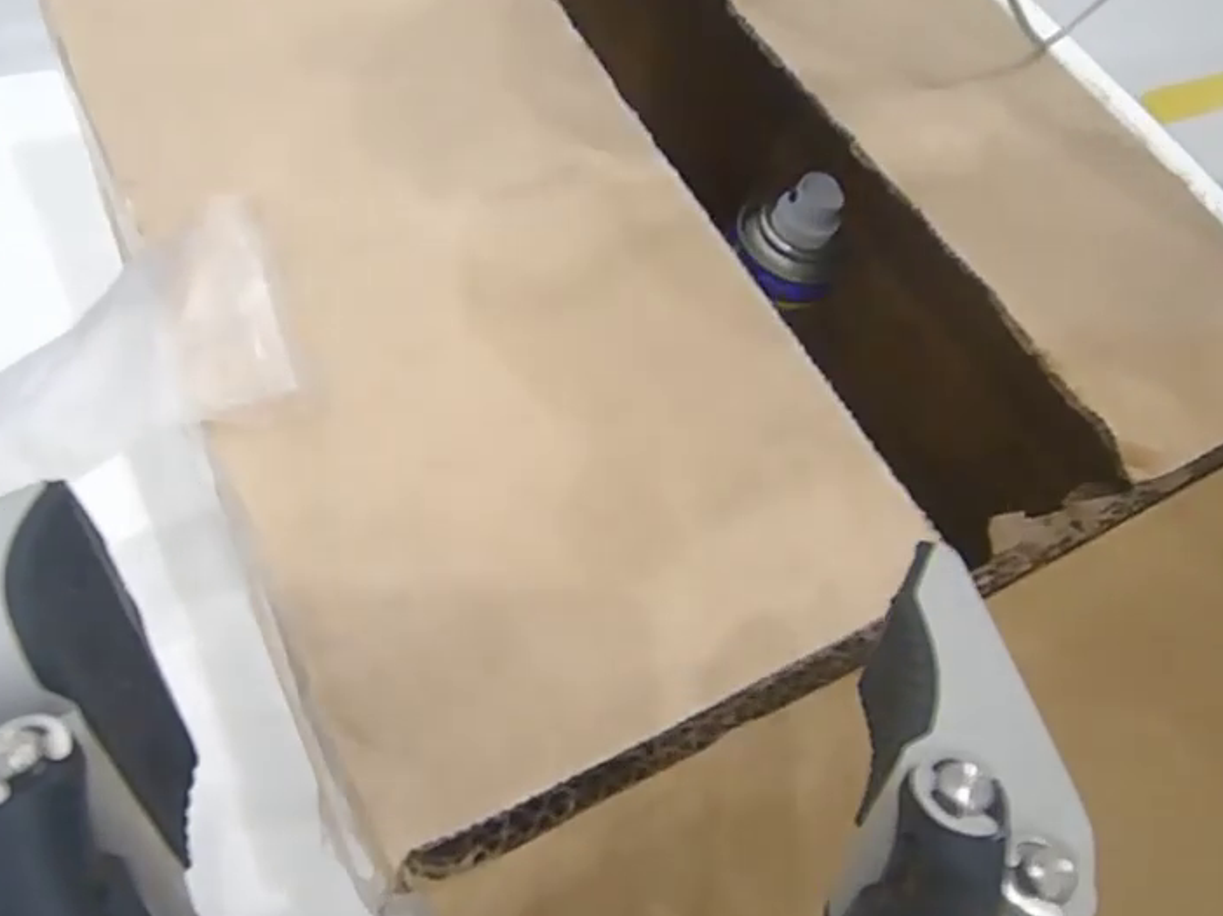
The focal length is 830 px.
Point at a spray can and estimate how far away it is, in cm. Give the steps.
Pixel: (784, 239)
Edges: (777, 196), (826, 286)
Size in pixels = sqrt((826 - 777)**2 + (286 - 196)**2) = 102 px
Actual size ~ 3.6 cm
Distance from the camera = focal length * actual size / size in pixels = 830 * 3.6 / 102 = 29.3 cm
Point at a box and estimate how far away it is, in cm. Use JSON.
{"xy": [490, 2], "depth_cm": 22.1}
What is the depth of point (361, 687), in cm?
14.1
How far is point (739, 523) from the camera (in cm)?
16.4
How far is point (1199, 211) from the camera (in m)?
0.24
